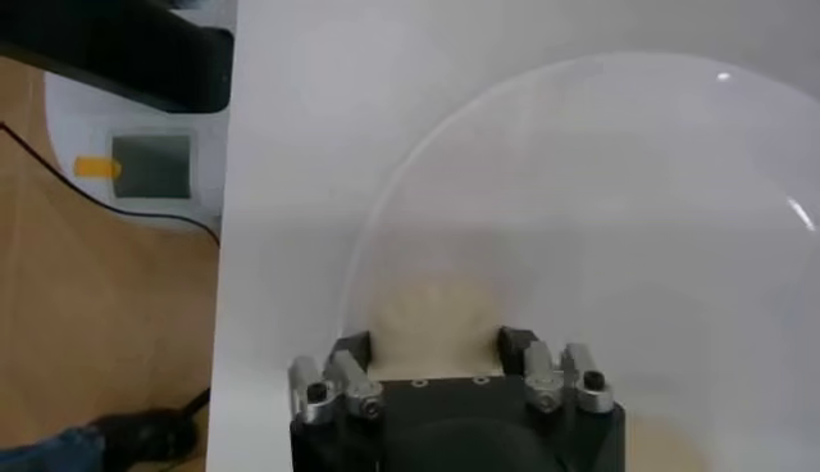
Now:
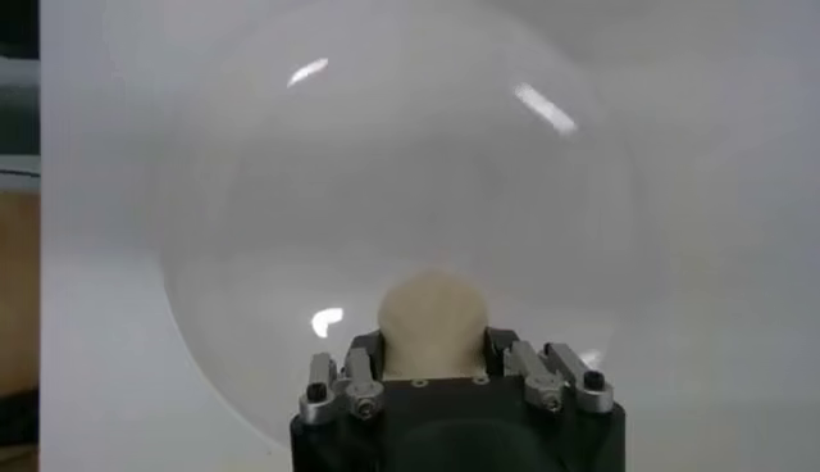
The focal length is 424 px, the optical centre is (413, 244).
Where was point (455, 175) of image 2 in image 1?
[670, 283]
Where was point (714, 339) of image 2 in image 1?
out of view
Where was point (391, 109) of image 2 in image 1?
[593, 204]
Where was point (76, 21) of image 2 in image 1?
[261, 111]
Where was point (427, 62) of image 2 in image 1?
[638, 148]
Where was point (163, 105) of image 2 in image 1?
[339, 197]
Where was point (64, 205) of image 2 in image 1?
[237, 302]
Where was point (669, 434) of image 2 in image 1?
out of view
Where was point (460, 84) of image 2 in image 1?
[679, 174]
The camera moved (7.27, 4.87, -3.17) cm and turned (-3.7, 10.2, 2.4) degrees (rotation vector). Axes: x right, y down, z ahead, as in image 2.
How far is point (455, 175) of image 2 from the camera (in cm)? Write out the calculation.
In image 1: (670, 283)
Lens distortion: small
With the camera's turn undone = (670, 283) rotated by (3.7, -10.2, -2.4) degrees = (576, 245)
Disparity in x = 576 - 455 = 121 px
Pixels from centre = 576 - 413 = 163 px
Depth = (focal length · move right - pixels from centre · move ahead) / disparity = (424 · 7.27 - 163 · (-3.17)) / 121 = (3082.48 - (-516.71)) / 121 = 3599.19 / 121 = 29.7 cm
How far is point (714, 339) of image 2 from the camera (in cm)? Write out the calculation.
In image 1: out of view, so can't triangulate
Depth by eye ≈ 31.6 cm
